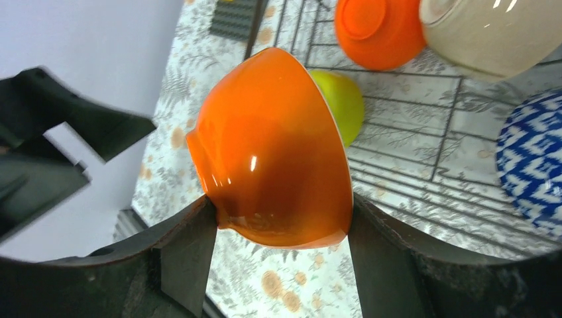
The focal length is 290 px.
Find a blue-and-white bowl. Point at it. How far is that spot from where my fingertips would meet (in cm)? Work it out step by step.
Where the fingertips would meet: pixel (282, 197), depth ≈ 14.9 cm
Blue-and-white bowl: pixel (533, 159), depth ≈ 18.3 cm
Ahead = object depth - fingertip depth = 18.3 - 14.9 = 3.4 cm
Right of the fingertips ≈ 16.3 cm
Down from the fingertips ≈ -2.0 cm
Total distance = sqrt(ahead^2 + right^2 + down^2) = sqrt(3.4^2 + 16.3^2 + (-2.0)^2) = 16.8 cm
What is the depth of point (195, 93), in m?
0.583
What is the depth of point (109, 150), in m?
0.266
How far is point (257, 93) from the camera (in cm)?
12.2
